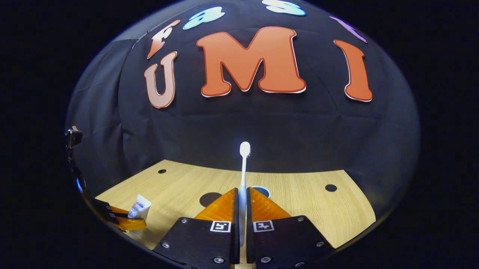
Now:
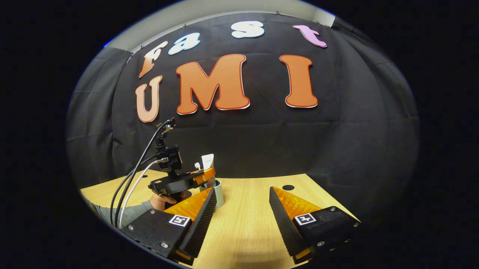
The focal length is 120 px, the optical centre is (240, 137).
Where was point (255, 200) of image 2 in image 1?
[303, 206]
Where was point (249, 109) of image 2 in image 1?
[302, 95]
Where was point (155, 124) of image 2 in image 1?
[172, 110]
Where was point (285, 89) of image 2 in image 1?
[344, 77]
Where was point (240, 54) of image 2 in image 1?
[287, 28]
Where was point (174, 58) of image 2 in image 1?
[192, 32]
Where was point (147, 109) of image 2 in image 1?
[160, 92]
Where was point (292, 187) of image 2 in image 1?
[335, 188]
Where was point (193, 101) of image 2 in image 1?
[225, 79]
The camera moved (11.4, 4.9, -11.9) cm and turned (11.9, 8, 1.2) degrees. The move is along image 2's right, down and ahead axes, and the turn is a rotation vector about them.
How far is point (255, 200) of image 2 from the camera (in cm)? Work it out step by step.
In image 1: (303, 206)
Lens distortion: too large to triangulate
Estimated depth: about 37.0 cm
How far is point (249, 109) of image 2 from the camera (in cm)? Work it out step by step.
In image 1: (302, 95)
Lens distortion: too large to triangulate
Estimated depth: about 50.1 cm
